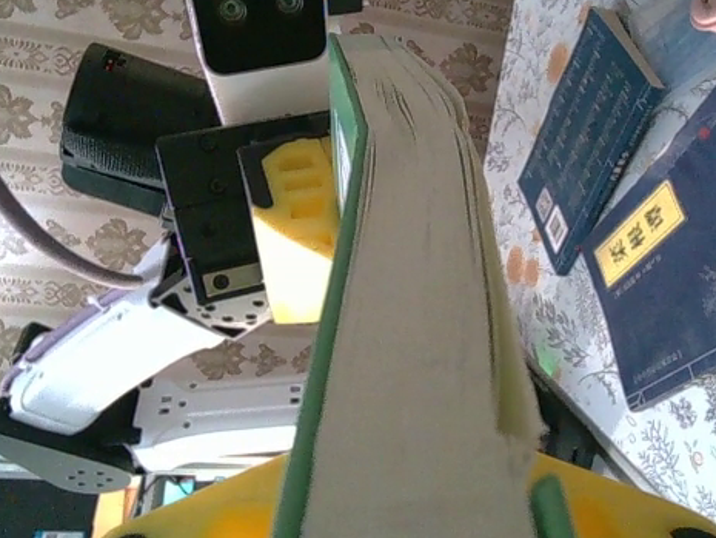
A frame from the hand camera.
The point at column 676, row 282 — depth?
Around 0.354 m.
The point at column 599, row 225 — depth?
Around 0.433 m.
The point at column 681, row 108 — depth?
Around 0.377 m.
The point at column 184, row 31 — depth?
Around 0.701 m.
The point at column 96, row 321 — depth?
Around 0.383 m.
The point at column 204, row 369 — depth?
Around 0.820 m.
